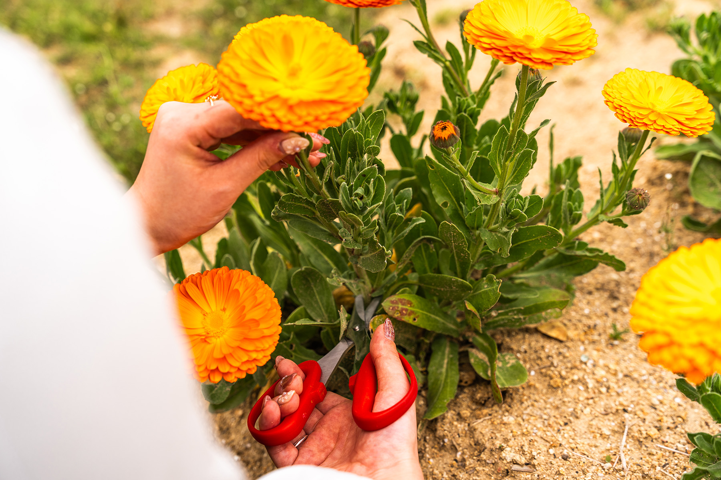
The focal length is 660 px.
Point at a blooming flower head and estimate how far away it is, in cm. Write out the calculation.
Position in the image: (293, 74)
Endpoints: (218, 64), (367, 84)
Span in pixels = √((367 − 218)² + (84 − 64)²) = 150 px
Physical span ≈ 8.0 cm
Depth = focal length × physical span ÷ span in pixels = 660 × 8.0 ÷ 150 = 35.2 cm
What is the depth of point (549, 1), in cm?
44.2
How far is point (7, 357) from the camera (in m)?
0.27
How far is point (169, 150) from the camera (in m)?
0.39
